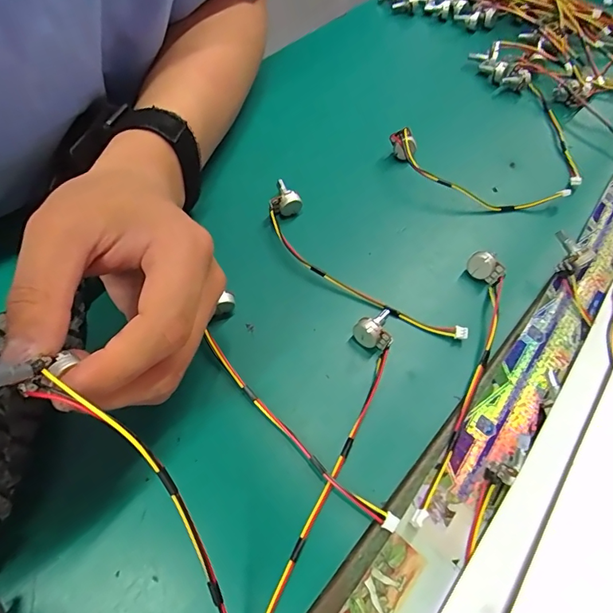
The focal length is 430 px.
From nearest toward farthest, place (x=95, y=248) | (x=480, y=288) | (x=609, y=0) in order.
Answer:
(x=95, y=248) < (x=480, y=288) < (x=609, y=0)

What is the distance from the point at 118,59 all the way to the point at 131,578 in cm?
29.3

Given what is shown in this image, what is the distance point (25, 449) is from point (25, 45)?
18.7 cm

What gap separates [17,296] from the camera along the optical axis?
5.99 inches

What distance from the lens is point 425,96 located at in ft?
1.455

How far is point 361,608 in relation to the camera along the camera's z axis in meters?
0.180

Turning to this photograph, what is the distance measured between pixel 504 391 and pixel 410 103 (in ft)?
1.119

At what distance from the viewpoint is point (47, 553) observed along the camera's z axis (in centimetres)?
19.6

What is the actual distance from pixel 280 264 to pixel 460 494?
0.167 meters

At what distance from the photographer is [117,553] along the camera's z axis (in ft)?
0.644

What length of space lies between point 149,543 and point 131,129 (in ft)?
0.690

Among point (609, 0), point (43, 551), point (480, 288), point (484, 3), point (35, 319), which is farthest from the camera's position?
point (609, 0)

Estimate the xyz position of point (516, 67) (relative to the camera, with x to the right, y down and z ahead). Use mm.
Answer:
(188, -214, 383)

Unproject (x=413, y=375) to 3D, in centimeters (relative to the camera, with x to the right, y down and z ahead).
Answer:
(6.0, 3.9, 24.4)

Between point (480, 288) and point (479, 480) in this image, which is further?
point (480, 288)

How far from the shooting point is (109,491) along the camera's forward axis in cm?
21.0

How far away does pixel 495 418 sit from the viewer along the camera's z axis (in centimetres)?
22.6

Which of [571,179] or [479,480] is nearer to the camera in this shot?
[479,480]

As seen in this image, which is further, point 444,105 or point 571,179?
point 444,105

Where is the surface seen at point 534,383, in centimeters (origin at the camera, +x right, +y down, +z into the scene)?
(12.6, 4.2, 23.7)

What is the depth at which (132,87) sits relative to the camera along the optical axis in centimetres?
28.9

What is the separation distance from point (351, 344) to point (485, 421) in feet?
0.271

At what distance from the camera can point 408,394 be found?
0.242m
